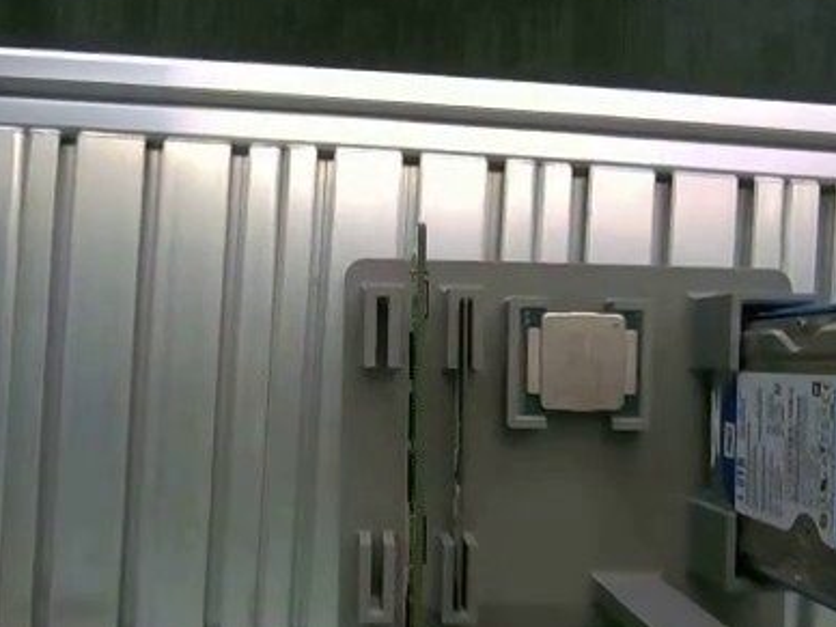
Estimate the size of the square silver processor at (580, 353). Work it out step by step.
Physical span ≈ 4.3 cm
Opposite edges: (580, 313), (580, 410)
Span in the image = 410 - 313 = 97 px
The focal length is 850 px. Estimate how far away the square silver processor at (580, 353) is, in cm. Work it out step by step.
Depth = focal length * physical span / span in the image = 850 * 4.3 / 97 = 37.7 cm
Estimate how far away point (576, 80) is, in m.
1.262
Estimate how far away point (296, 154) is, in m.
0.394
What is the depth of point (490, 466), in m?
0.387
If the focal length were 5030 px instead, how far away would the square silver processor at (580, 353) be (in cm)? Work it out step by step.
Depth = focal length * physical span / span in the image = 5030 * 4.3 / 97 = 223.0 cm
